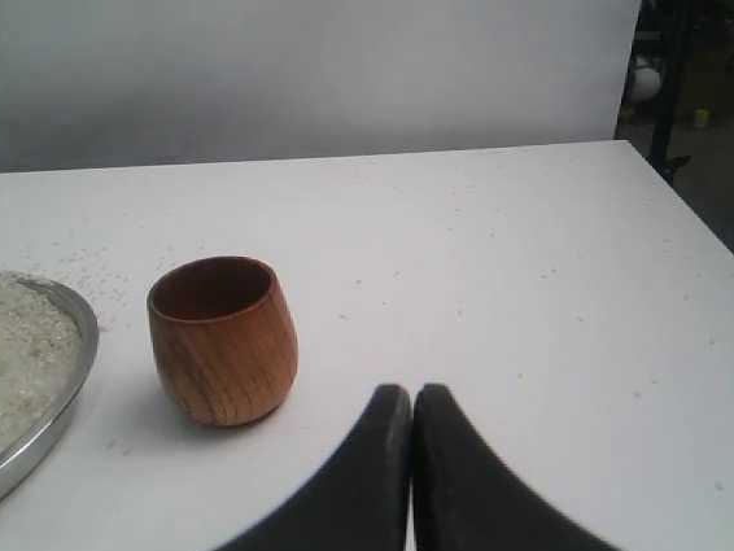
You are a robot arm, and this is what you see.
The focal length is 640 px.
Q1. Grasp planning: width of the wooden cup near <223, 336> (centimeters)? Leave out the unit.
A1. 7.2

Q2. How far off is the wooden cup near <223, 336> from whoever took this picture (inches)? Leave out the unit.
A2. 12.5

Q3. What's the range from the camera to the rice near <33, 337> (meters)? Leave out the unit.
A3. 0.395

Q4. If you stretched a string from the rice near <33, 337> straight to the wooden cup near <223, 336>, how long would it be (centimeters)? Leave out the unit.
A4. 15.8

